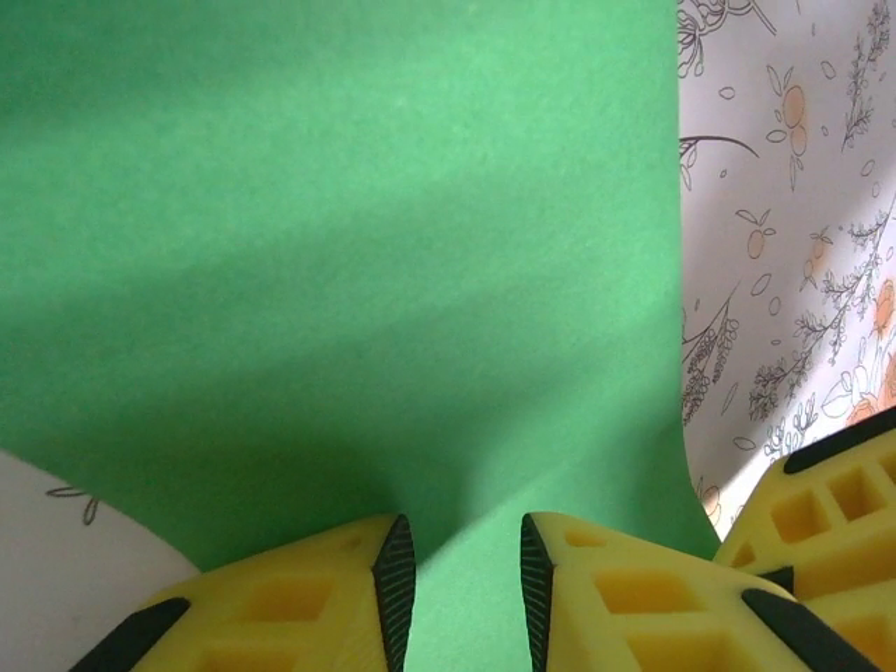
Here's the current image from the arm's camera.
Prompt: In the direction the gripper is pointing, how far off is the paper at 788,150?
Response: approximately 9.6 cm

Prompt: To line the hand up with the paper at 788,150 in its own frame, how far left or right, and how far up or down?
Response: right by 9.5 cm, up by 5.2 cm

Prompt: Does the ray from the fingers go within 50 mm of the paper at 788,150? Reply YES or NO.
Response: NO

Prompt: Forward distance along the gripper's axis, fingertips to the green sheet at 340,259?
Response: approximately 0.7 cm

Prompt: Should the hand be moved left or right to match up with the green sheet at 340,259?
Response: left

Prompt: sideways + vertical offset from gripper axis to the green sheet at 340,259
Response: left by 1.8 cm, up by 4.7 cm

